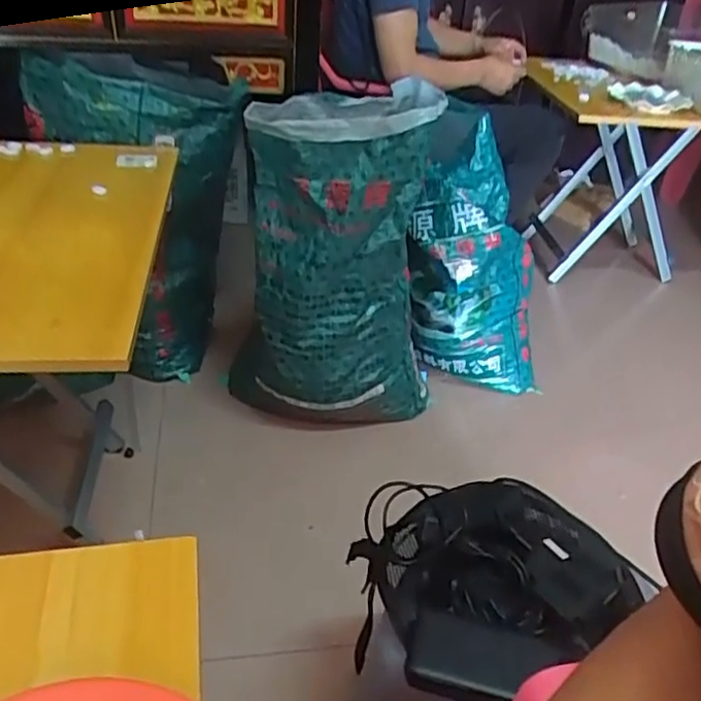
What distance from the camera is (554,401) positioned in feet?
4.656

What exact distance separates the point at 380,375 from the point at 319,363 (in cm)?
13.2

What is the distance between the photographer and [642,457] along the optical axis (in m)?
1.475

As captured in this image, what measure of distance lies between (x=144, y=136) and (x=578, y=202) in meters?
1.213

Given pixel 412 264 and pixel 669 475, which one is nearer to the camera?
pixel 412 264

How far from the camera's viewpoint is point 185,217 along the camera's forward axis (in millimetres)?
1191

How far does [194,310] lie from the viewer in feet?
4.302

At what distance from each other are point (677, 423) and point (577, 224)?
634mm

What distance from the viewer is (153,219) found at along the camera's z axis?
107.5cm

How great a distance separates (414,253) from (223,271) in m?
0.391

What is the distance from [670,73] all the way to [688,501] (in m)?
1.259

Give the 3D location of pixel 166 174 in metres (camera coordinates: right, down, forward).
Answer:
(-0.285, -0.272, 1.059)

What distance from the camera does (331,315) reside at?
1102 millimetres

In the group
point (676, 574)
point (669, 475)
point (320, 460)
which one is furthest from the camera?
point (669, 475)

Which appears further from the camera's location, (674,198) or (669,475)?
(674,198)

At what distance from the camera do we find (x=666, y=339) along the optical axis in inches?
62.29

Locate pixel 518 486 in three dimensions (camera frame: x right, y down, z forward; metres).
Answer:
(0.181, 0.146, 0.736)

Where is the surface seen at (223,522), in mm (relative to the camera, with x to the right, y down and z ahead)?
(-218, 293, 1167)

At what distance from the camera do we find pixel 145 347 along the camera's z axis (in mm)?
1286

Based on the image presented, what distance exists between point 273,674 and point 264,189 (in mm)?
711

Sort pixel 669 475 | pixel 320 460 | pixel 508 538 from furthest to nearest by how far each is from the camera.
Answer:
pixel 669 475
pixel 320 460
pixel 508 538

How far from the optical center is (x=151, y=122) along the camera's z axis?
1.024 meters

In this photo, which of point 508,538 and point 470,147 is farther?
point 470,147
